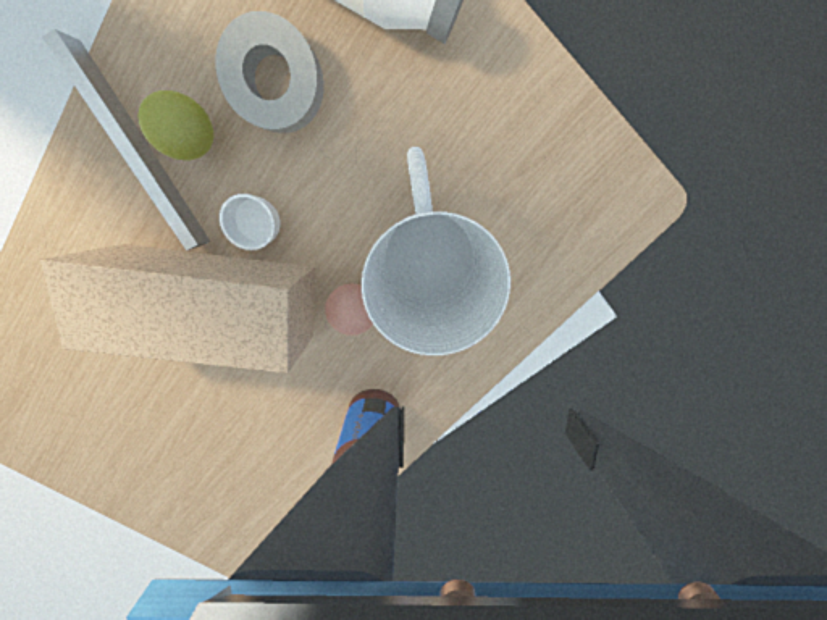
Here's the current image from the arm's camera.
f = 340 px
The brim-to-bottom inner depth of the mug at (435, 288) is 93 mm.
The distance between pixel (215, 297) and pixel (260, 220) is 79 mm.
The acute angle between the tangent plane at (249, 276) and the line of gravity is 1°.
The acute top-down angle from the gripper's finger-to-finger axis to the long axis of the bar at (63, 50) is 64°.
